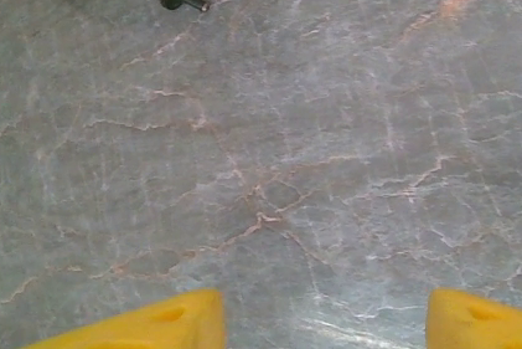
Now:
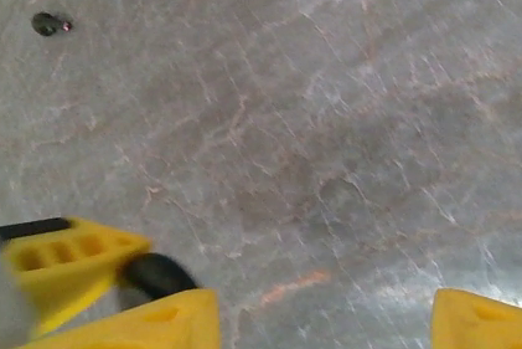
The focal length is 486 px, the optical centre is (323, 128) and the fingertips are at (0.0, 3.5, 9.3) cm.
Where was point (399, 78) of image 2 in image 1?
out of view
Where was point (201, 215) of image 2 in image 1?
[331, 262]
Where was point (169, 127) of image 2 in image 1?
[319, 158]
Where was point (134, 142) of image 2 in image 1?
[258, 159]
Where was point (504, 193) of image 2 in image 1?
out of view
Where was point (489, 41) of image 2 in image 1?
out of view
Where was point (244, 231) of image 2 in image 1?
[388, 294]
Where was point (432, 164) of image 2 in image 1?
out of view
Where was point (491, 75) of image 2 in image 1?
out of view
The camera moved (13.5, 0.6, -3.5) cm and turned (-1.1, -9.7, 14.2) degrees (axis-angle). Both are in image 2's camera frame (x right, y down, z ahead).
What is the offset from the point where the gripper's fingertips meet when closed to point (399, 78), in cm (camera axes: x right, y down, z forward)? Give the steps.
Same point in image 1: out of view, so can't triangulate
Depth by eye ≈ 20.0 cm
Right of the camera = (x - centre x) * depth / focal length = (399 - 323) * 20.0 / 486 = 3.1 cm
Down from the camera = (y - centre y) * depth / focal length = (78 - 128) * 20.0 / 486 = -2.1 cm
From the fingertips = (right, down, depth) - fingertips = (3.1, -2.1, 20.0) - (0.0, 3.5, 9.3) = (3.1, -5.6, 10.7) cm
Would the fingertips close on that exact spot? no
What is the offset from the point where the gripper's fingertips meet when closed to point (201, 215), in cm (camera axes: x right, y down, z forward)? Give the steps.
Same point in image 1: (331, 262)
Lens distortion: small
Without the rotation = (331, 262) rotated by (1.1, 9.7, -14.2) degrees = (446, 239)
Disparity in x = 446 - 201 = 245 px
Pixels from centre = 446 - 323 = 123 px
Depth = (focal length * move right - pixels from centre * move ahead) / disparity = (486 * 13.5 - 123 * (-3.5)) / 245 = (6561 - (-430.5)) / 245 = 6991.5 / 245 = 28.5 cm
Right of the camera = (x - centre x) * depth / focal length = (201 - 323) * 28.5 / 486 = -7.2 cm
Down from the camera = (y - centre y) * depth / focal length = (215 - 128) * 28.5 / 486 = 5.1 cm
From the fingertips = (right, down, depth) - fingertips = (-7.2, 5.1, 28.5) - (0.0, 3.5, 9.3) = (-7.2, 1.6, 19.2) cm
Would the fingertips close on that exact spot? no
